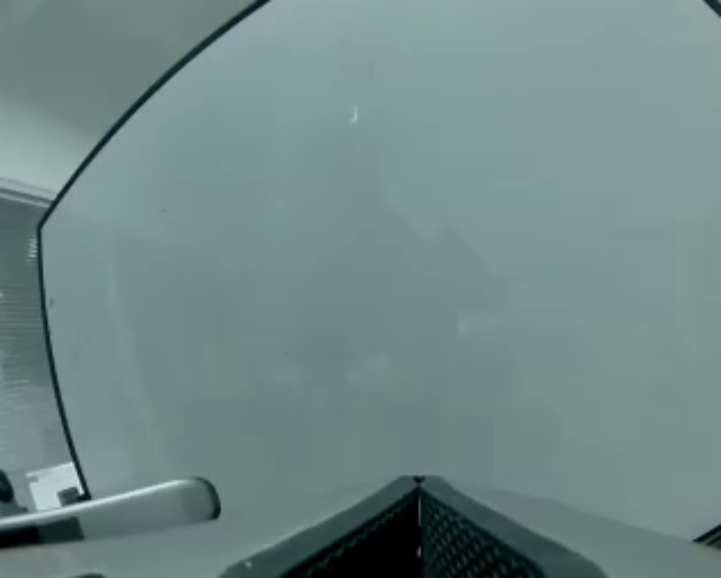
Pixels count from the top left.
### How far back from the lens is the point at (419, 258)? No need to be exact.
31 centimeters.

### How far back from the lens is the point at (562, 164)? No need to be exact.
27 centimeters.

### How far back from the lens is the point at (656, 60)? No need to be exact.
24 centimeters.

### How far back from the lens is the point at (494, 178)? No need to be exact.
29 centimeters.

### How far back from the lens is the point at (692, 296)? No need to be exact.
21 centimeters.

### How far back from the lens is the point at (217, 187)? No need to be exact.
42 centimeters.

